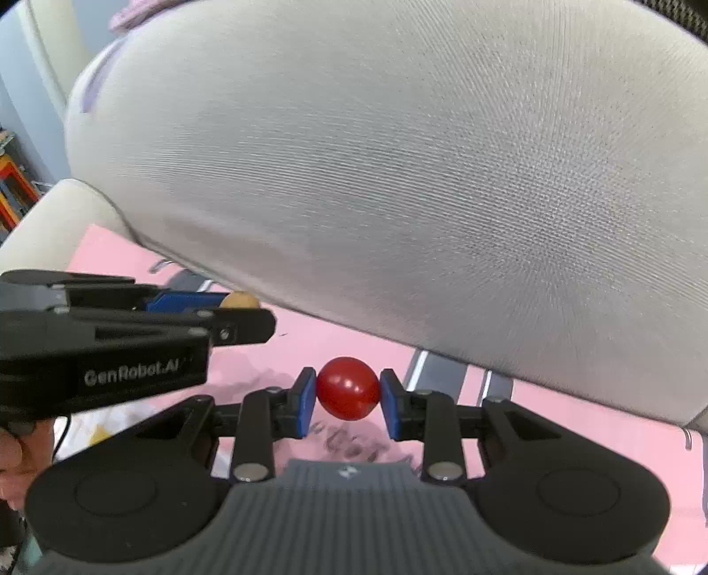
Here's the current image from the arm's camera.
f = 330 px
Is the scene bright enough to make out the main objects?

Yes, the scene is lit well enough to see the main objects clearly.

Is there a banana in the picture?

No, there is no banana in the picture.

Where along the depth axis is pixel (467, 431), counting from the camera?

~9.0 centimetres

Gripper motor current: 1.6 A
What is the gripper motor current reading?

1.6 A

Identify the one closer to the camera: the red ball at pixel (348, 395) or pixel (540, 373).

the red ball at pixel (348, 395)

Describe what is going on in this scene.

A black gripper with blue pads holds a shiny red ball above pink fabric with grey and white stripes. Another black gripper labelled GenRobot.AI comes in from the left with a hand beside it. A large, pale grey padded surface fills the background.

